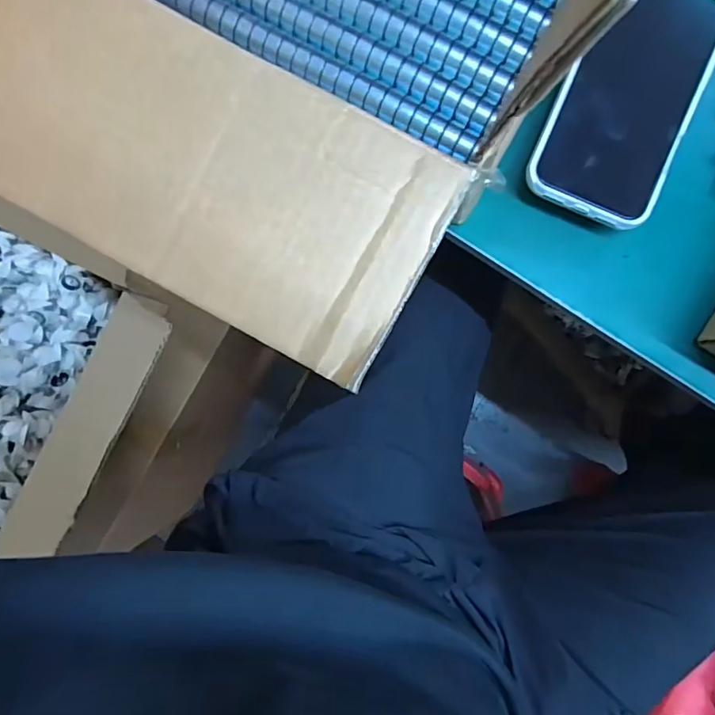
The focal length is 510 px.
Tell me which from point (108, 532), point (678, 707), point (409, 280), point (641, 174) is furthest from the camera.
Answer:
point (108, 532)

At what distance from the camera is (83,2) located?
25.2 centimetres

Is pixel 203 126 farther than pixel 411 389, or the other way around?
pixel 411 389

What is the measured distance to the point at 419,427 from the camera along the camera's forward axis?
479 millimetres

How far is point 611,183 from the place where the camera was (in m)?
0.309

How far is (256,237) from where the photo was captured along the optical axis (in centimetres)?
24.4

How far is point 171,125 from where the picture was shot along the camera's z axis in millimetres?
251

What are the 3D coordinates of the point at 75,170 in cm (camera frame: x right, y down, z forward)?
(-13.3, -8.9, 25.3)

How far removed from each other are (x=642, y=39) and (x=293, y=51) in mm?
223

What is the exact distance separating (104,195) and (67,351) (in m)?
0.493

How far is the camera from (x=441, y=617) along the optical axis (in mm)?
425

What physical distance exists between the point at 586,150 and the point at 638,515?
36.9 centimetres

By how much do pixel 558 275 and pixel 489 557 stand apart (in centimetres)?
31.1

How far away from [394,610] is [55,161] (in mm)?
370

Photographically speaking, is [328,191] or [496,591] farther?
[496,591]

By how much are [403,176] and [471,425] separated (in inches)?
34.37

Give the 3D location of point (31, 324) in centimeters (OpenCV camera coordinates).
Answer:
(-40.9, -4.2, 67.6)

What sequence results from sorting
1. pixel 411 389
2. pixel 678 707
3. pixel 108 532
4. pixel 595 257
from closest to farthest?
pixel 595 257, pixel 411 389, pixel 678 707, pixel 108 532

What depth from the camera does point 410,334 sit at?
0.454m

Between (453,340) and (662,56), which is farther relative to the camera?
(453,340)

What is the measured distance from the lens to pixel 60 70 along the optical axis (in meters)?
0.253

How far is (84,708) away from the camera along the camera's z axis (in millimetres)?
188

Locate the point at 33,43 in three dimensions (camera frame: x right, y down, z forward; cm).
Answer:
(-15.2, -14.9, 25.3)
